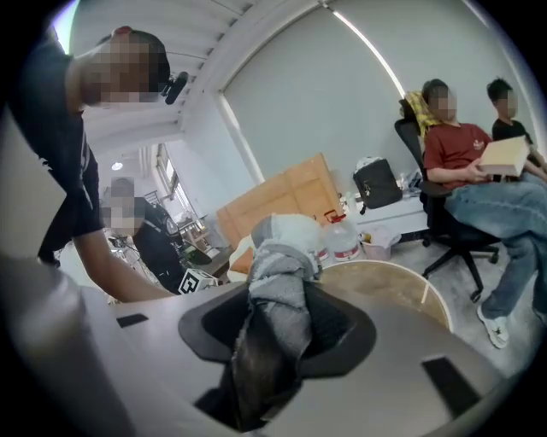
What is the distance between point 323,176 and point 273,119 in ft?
3.854

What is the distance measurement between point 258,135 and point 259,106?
478mm

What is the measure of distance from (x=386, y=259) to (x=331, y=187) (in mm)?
828

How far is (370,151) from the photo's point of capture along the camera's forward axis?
109.3 centimetres

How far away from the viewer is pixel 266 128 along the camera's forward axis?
167.3 cm

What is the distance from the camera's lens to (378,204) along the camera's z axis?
1.037 meters

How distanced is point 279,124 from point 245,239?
169.5 cm

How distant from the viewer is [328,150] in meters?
1.347

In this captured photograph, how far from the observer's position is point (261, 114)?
5.383 ft

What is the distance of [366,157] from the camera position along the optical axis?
1138mm

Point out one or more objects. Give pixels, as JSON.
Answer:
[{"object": "plate", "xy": [402, 291]}, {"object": "cloth", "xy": [277, 291]}]

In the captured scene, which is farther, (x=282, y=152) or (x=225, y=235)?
(x=225, y=235)

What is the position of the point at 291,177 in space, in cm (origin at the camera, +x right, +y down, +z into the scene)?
(20.4, -46.2, 142.4)

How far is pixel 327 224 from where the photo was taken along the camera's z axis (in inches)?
43.89

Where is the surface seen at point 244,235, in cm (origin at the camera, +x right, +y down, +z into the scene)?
(-47.9, 29.9, 215.1)

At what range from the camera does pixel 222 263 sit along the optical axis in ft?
6.752

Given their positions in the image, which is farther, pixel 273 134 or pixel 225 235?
pixel 225 235

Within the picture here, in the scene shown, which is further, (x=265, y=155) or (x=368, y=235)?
(x=265, y=155)
